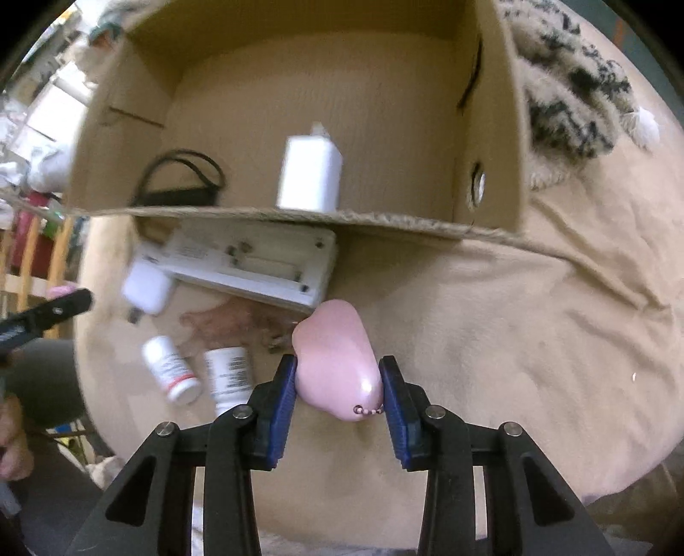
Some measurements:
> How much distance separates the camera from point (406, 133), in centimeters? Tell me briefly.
Point (406, 133) appears at a camera distance of 14.9 centimeters.
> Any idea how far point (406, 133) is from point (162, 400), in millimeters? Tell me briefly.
As the crow flies, point (406, 133) to point (162, 400) is 274 millimeters.
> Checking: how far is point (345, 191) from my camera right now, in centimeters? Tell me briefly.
The camera is separated from point (345, 191) by 16.3 centimeters.
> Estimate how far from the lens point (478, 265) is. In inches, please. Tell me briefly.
Point (478, 265) lies at roughly 5.7 inches from the camera.
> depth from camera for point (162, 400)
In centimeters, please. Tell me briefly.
Point (162, 400) appears at a camera distance of 16.9 centimeters.
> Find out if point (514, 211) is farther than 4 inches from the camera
nope
